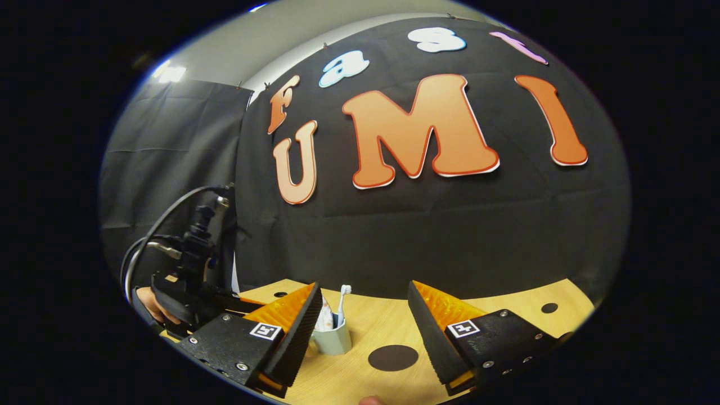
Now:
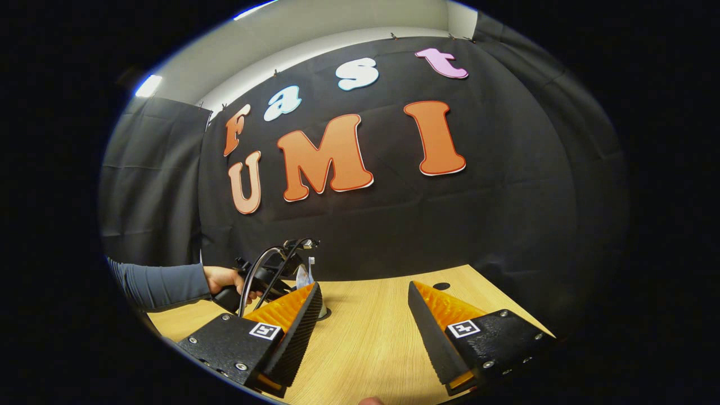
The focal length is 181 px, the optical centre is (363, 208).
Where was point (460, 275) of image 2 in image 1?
[564, 293]
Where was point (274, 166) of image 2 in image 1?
[337, 138]
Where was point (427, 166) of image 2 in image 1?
[558, 152]
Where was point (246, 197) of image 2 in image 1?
[295, 182]
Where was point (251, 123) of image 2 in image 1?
[302, 93]
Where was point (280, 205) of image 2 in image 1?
[345, 193]
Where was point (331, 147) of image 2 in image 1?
[430, 112]
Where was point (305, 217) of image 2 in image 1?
[386, 214]
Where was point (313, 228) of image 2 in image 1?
[398, 230]
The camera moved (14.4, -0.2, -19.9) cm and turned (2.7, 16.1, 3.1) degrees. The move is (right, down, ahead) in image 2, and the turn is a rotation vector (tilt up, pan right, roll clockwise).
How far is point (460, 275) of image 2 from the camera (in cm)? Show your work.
Match in image 1: (564, 293)
Lens distortion: too large to triangulate
Estimated depth ≈ 45.4 cm
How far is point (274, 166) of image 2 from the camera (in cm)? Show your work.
Match in image 1: (337, 138)
Lens distortion: too large to triangulate
Estimated depth ≈ 64.4 cm
